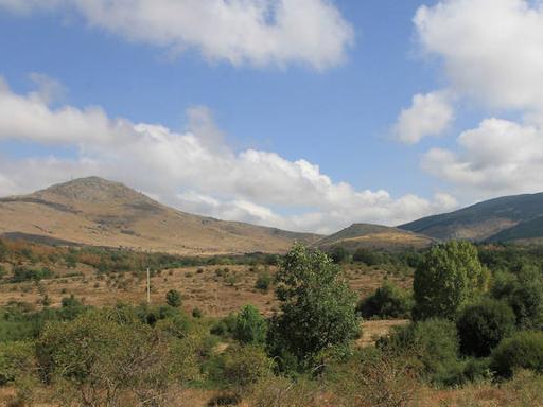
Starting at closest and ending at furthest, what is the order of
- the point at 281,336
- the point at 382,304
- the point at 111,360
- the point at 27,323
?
the point at 111,360
the point at 281,336
the point at 27,323
the point at 382,304

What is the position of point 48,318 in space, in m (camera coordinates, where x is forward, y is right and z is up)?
(49.06, -20.74, -10.70)

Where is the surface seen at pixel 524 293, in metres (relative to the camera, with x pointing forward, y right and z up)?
(43.54, 20.48, -7.27)

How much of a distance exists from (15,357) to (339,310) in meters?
14.7

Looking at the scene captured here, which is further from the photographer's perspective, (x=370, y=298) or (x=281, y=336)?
(x=370, y=298)

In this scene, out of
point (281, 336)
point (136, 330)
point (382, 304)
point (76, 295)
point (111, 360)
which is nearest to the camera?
point (111, 360)

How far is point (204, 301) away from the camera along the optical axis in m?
69.7

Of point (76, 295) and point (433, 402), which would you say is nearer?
point (433, 402)

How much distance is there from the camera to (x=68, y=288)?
77292mm

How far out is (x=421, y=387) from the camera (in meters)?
13.7

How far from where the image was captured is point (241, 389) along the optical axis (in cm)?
2373

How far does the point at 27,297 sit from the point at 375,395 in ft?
225

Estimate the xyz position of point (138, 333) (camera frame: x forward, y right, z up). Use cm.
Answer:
(1389, -349, -341)

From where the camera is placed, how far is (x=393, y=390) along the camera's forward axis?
37.0ft

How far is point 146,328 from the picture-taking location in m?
14.5

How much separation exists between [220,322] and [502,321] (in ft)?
83.4

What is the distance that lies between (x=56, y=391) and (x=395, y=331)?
29333 mm

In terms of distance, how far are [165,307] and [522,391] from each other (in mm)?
40785

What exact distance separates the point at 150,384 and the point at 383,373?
5394 millimetres

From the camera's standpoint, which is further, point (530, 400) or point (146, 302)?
point (146, 302)

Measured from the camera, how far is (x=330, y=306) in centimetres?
2287

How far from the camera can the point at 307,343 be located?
23.7 meters

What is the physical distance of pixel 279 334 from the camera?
24.3m
